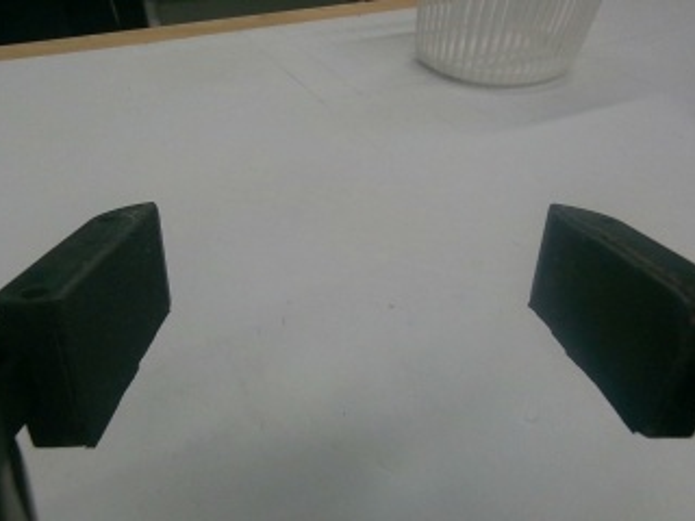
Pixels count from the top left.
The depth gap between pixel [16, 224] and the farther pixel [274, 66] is 5.9 inches.
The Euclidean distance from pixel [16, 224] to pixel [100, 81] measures 6.2 inches.
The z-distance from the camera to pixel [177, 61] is 13.7 inches.
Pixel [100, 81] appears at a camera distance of 12.4 inches.
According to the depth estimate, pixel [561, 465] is 5.5 inches from the camera.
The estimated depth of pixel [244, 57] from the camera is 14.1 inches.
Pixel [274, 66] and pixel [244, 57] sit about 1.1 inches from each other.
